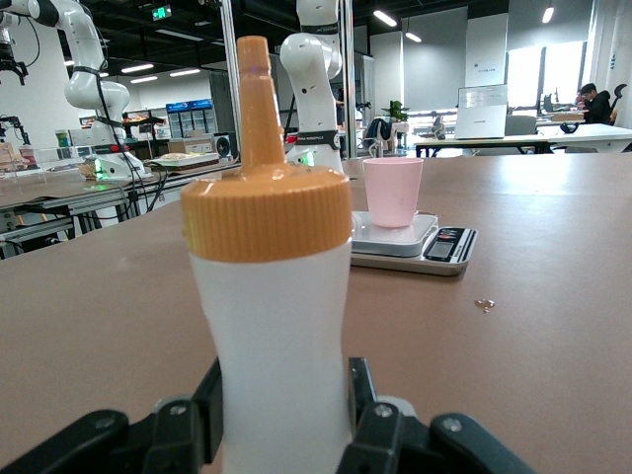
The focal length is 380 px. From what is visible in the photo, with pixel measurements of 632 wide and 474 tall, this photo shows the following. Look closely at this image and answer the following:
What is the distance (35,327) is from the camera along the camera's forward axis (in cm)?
37.4

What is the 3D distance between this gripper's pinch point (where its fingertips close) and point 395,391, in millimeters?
117

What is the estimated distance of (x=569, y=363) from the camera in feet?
0.881

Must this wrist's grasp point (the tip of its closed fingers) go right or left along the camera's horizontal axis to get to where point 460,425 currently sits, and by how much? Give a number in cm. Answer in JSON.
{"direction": "right", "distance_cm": 5.0}

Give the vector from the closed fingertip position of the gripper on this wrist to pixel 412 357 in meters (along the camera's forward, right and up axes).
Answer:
(0.124, 0.082, -0.030)

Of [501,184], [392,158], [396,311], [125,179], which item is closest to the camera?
[396,311]

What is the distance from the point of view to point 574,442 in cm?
20.5

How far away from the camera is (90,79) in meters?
1.459

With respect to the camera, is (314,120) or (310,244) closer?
(310,244)

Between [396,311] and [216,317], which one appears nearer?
[216,317]

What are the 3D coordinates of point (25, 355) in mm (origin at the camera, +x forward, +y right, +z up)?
(325, -252, -101)

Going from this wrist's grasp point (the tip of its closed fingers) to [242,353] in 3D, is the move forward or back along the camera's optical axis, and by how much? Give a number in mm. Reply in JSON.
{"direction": "back", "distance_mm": 58}

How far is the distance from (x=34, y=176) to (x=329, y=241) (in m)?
2.302

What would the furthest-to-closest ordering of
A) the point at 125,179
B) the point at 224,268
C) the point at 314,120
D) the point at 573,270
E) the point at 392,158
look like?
the point at 125,179
the point at 314,120
the point at 392,158
the point at 573,270
the point at 224,268

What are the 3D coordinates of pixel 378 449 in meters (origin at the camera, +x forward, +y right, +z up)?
(0.092, 0.015, -0.051)

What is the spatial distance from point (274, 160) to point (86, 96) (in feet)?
5.590

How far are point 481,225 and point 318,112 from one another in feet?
2.004

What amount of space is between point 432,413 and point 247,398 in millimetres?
163

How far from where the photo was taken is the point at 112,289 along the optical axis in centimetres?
45.6

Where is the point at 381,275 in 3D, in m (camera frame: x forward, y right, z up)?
(0.445, 0.074, -0.042)

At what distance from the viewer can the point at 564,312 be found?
336 mm

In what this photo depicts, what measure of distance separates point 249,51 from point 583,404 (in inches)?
10.55

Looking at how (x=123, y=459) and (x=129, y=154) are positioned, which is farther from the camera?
(x=129, y=154)

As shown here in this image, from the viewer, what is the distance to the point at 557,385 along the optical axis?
0.248m

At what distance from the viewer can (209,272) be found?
0.097m

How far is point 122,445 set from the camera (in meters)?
0.105

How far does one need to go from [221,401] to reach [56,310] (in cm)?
37.0
